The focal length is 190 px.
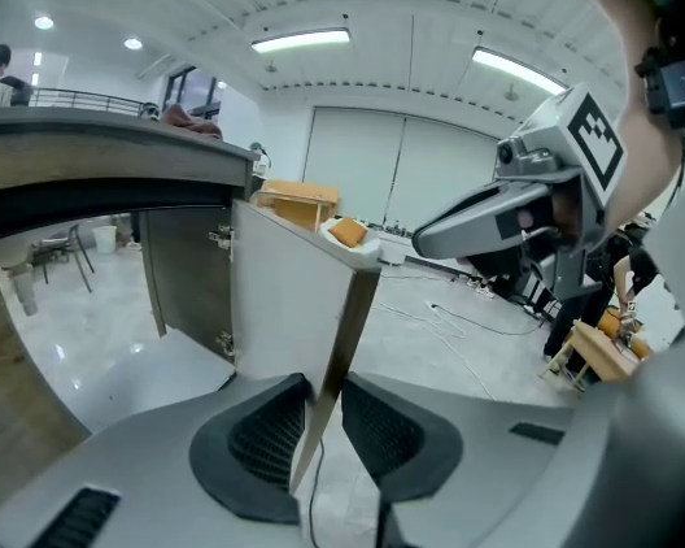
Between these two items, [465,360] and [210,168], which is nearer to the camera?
[210,168]

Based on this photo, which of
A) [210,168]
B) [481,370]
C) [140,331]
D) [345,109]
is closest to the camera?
[210,168]

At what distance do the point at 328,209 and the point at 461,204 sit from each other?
3.303 metres

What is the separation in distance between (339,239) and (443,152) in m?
2.556

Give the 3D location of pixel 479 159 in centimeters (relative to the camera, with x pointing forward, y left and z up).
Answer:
(292.7, -249.2, 204.7)

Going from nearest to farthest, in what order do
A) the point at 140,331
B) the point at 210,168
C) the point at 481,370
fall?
the point at 210,168, the point at 140,331, the point at 481,370

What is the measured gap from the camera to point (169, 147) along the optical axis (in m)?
0.165

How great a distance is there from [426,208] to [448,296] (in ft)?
6.142

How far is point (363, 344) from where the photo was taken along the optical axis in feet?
3.586

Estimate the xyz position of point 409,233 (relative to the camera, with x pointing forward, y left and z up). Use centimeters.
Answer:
(334.2, -116.4, 70.8)

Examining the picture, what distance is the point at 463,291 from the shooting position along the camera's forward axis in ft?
8.193

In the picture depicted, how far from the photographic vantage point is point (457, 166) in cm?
305.4

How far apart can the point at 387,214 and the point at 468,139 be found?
2091 mm

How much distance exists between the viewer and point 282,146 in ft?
11.128

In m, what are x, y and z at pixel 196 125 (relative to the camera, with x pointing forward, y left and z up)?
(0.227, 0.232, 0.250)

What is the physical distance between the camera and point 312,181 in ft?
11.788

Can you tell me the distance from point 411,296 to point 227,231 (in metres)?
1.859

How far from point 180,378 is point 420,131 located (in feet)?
14.027

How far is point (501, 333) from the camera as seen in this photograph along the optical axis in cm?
157.1

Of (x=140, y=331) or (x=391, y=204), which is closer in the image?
(x=140, y=331)

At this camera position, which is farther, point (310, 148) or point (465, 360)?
point (310, 148)

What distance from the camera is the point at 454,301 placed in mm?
2051

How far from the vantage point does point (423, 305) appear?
5.865 ft
